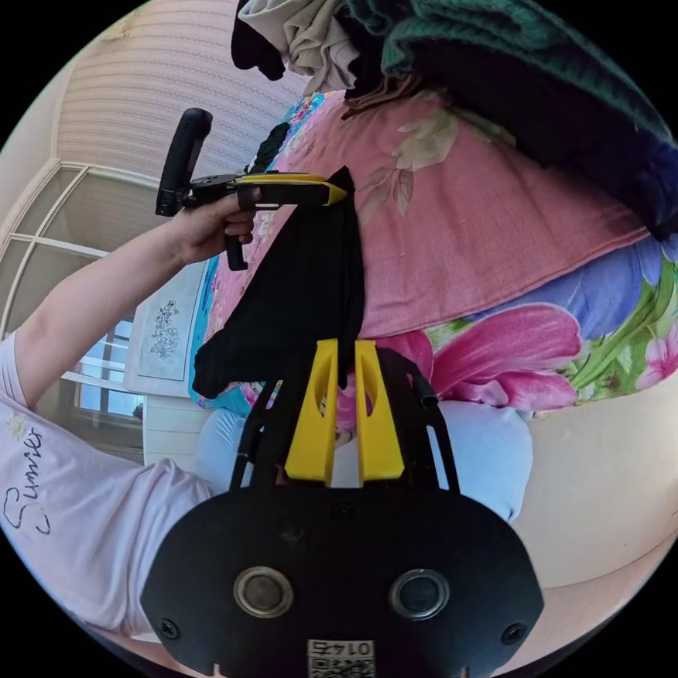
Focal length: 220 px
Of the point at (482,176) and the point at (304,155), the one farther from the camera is the point at (304,155).
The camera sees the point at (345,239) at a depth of 8 in.
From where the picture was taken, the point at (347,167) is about 10 in away.
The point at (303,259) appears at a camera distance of 11 in.
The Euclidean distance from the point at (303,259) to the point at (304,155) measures 15 in.
